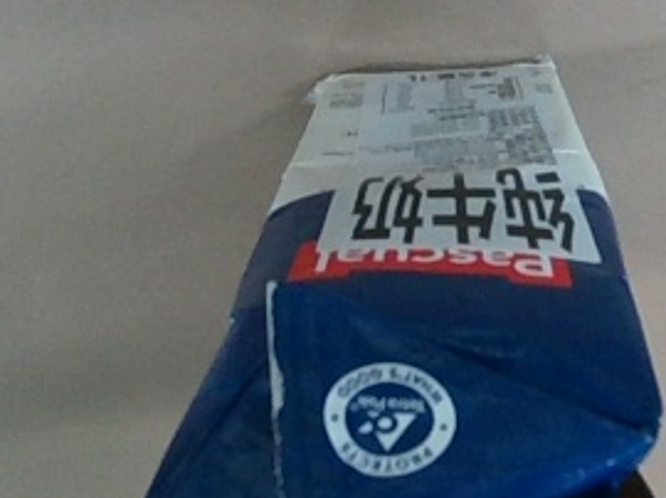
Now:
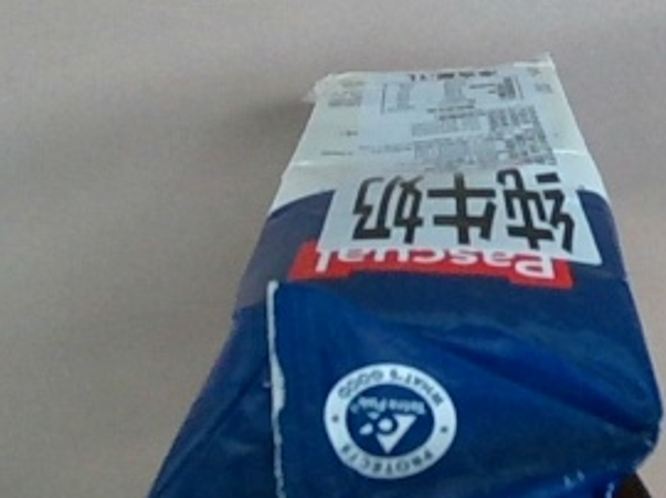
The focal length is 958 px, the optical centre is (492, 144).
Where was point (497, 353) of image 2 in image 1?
moved
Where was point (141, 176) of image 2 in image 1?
out of view
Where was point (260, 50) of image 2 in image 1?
out of view
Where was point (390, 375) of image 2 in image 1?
moved
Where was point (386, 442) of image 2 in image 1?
moved
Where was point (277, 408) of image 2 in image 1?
moved
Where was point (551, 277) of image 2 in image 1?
moved
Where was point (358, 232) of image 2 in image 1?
moved
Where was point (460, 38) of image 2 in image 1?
out of view
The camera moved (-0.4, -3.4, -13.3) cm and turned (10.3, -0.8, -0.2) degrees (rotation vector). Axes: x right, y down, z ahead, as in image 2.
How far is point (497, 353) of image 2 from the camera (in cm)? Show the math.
Same point in image 1: it moved, so can't triangulate
Depth by eye ≈ 13.7 cm
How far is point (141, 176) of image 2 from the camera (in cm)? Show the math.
Same point in image 1: out of view, so can't triangulate
Depth by eye ≈ 41.4 cm
